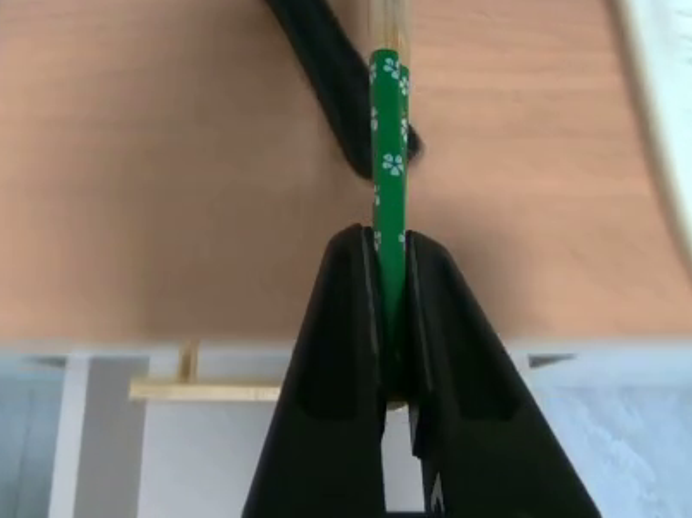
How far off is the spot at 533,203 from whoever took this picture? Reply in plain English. It's 20.2cm away.
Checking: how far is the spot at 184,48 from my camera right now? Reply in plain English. I'd estimate 21.8cm.
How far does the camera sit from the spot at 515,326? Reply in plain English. The spot at 515,326 sits about 18.9cm away.
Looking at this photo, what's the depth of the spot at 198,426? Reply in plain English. Roughly 56.1cm from the viewpoint.
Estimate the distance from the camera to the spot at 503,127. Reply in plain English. Close to 21.1cm.
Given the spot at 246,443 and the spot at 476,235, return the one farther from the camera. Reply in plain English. The spot at 246,443 sits farther back.
